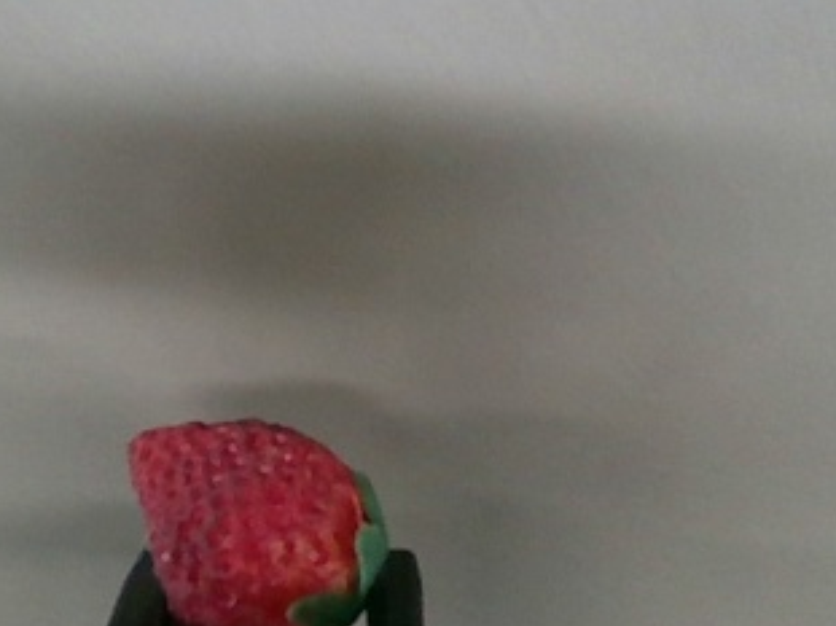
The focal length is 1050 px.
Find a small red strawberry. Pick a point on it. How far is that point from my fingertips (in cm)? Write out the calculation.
Where the fingertips would meet: at (273, 612), depth ≈ 16.4 cm
Small red strawberry: at (262, 522), depth ≈ 13.7 cm
Ahead = object depth - fingertip depth = 13.7 - 16.4 = -2.7 cm
Right of the fingertips ≈ 0.0 cm
Down from the fingertips ≈ -2.2 cm
Distance = √(ahead² + right² + down²) = √((-2.7)² + 0.0² + (-2.2)²) = 3.5 cm
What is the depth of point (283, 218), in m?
0.175
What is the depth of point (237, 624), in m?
0.134
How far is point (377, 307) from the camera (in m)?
0.179
